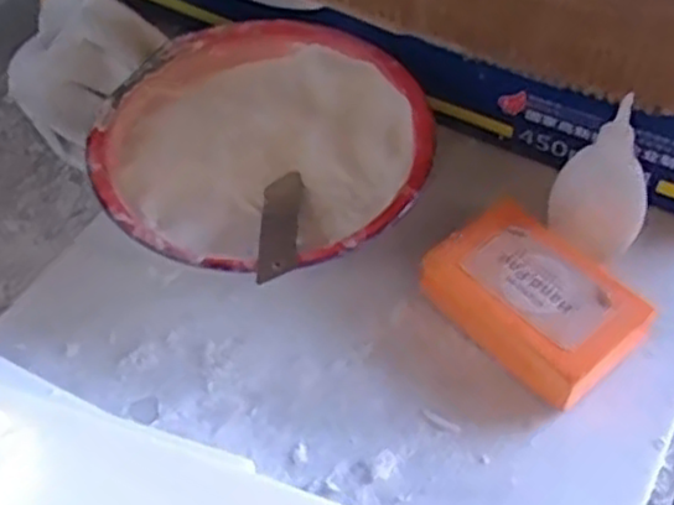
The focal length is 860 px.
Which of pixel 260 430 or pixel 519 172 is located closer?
pixel 260 430

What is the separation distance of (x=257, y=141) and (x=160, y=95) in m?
0.057

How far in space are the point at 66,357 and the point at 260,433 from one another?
4.00 inches

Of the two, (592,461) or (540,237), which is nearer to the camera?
(592,461)

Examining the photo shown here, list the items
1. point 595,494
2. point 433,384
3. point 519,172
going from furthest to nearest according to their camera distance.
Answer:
point 519,172 > point 433,384 > point 595,494

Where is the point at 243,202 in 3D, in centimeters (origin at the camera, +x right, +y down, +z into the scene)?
(-4.7, -2.5, 43.3)

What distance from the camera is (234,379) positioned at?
405mm

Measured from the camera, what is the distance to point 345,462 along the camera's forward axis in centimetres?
38.0

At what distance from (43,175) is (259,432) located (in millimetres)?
208

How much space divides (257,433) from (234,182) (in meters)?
0.128

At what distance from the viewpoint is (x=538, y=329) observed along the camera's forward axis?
15.10 inches

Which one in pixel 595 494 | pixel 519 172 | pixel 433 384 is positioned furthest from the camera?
pixel 519 172

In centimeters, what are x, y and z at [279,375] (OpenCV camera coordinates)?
(-2.7, 5.8, 40.7)

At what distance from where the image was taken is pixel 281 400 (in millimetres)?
400

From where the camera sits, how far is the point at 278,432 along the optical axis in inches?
15.36

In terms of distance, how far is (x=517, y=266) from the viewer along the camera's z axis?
1.322 feet

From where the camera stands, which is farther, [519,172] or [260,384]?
[519,172]

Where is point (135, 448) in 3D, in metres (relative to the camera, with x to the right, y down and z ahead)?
(-0.072, 0.070, 0.311)

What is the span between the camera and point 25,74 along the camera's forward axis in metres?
0.487

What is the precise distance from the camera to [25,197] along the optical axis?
48.5 centimetres

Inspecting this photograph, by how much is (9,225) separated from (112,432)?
20.3 cm

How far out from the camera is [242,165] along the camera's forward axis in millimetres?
444

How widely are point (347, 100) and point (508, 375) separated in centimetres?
16.8
